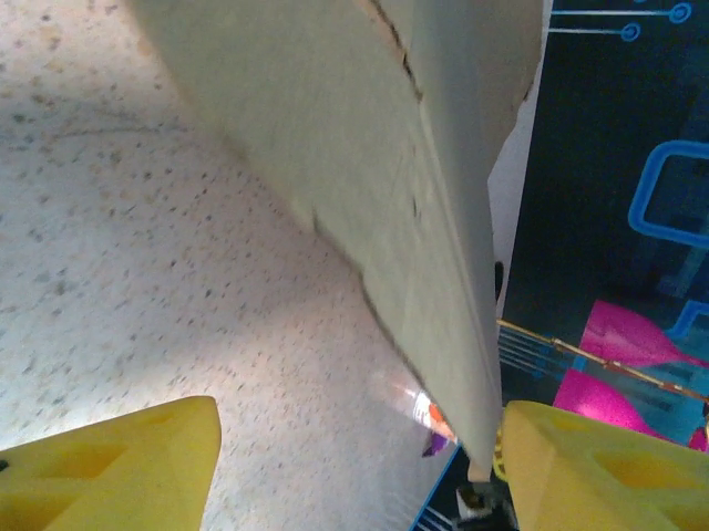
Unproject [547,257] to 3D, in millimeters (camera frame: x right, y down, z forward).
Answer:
(308, -12, 685)

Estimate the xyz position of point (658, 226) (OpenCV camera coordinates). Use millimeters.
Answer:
(398, -51, 559)

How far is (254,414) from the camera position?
27.7cm

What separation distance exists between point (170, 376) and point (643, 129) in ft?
1.86

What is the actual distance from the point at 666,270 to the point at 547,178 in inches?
7.98

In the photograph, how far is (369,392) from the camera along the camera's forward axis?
1.365 ft

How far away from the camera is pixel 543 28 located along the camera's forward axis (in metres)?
0.49

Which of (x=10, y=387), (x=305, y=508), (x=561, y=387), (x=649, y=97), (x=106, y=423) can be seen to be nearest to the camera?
(x=106, y=423)

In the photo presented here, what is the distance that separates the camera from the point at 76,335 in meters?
0.17

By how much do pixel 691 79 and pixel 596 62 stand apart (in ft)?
0.31

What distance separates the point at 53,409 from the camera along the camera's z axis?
168 millimetres

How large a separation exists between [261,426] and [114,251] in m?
0.17

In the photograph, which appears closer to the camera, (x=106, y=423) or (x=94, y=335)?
(x=106, y=423)

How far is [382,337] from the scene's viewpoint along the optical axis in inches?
15.86

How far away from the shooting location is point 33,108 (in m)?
0.13

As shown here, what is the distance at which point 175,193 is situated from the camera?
0.596 feet

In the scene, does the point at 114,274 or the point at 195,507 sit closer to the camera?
the point at 195,507
